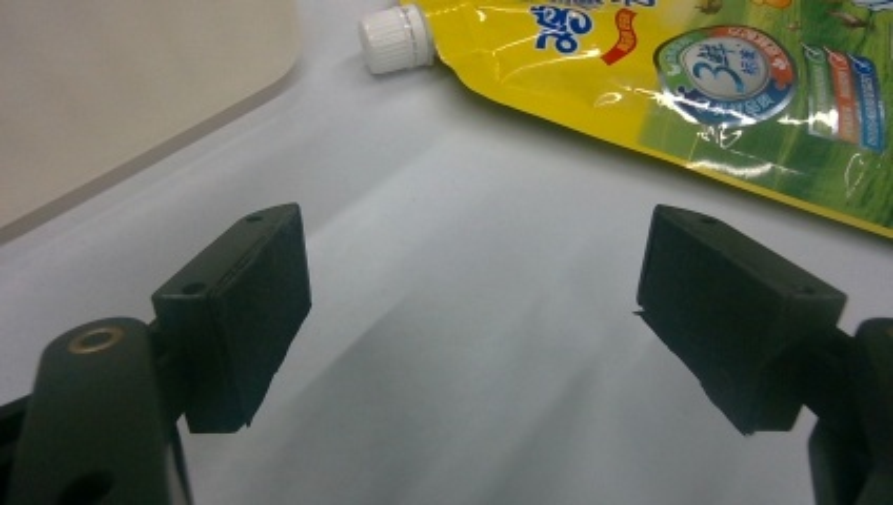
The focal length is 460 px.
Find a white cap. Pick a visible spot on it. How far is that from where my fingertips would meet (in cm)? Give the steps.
Where the fingertips would meet: at (466, 233), depth ~ 10.8 cm
White cap: at (394, 36), depth ~ 15.5 cm
Ahead = object depth - fingertip depth = 15.5 - 10.8 = 4.7 cm
Right of the fingertips ~ -2.2 cm
Down from the fingertips ~ -6.9 cm
Distance = sqrt(ahead**2 + right**2 + down**2) = sqrt(4.7**2 + (-2.2)**2 + (-6.9)**2) = 8.6 cm
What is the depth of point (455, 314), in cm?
11.9
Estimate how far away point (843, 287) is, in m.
0.126
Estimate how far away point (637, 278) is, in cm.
12.6
